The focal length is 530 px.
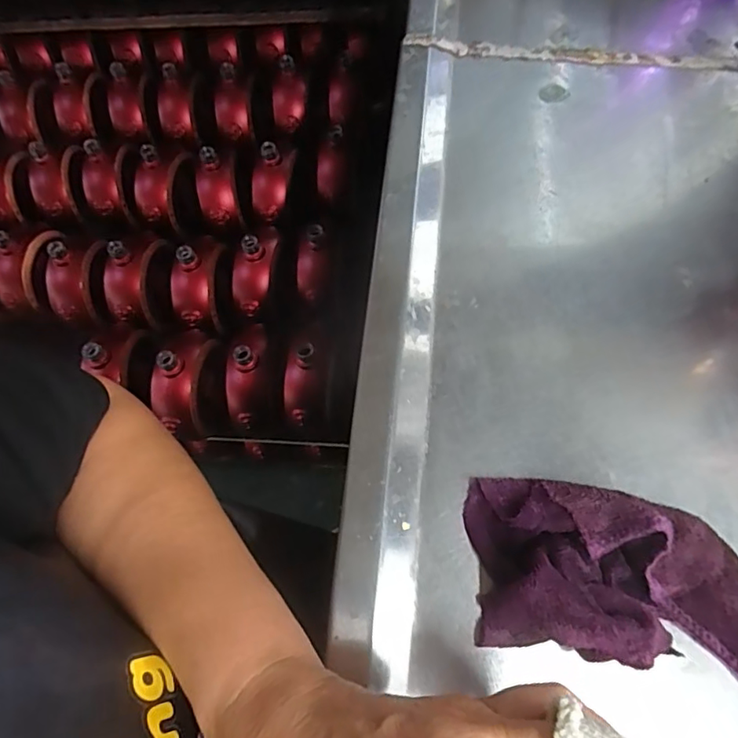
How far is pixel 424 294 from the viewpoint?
1.151ft

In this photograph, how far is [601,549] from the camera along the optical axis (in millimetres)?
272

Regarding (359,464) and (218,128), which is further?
(218,128)

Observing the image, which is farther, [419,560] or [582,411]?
[582,411]

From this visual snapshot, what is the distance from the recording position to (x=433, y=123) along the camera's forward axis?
0.41m

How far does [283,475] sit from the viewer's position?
3.046 feet

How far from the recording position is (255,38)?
89.8 cm

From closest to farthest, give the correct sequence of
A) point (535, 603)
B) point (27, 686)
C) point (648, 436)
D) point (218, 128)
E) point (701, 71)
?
1. point (27, 686)
2. point (535, 603)
3. point (648, 436)
4. point (701, 71)
5. point (218, 128)

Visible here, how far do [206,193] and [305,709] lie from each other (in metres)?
0.75

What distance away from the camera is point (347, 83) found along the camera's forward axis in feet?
2.77

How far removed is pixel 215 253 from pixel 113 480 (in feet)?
1.71

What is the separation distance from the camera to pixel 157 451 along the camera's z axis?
286mm

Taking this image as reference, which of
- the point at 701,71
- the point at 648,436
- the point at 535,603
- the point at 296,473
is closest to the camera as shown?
the point at 535,603

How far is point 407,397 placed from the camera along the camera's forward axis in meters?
0.32

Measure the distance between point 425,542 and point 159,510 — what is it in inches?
5.54

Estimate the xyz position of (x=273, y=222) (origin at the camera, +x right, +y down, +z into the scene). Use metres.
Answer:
(-0.140, -0.213, 0.770)

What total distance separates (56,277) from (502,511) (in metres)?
0.71

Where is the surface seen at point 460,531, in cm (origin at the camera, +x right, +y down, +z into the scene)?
(5.1, 9.0, 29.4)

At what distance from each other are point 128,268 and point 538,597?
0.68 meters

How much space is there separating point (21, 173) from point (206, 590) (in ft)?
2.84

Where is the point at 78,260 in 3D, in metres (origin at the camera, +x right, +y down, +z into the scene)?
(-0.415, -0.155, 0.747)

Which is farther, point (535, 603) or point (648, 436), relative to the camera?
point (648, 436)

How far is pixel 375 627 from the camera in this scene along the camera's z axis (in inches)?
10.46
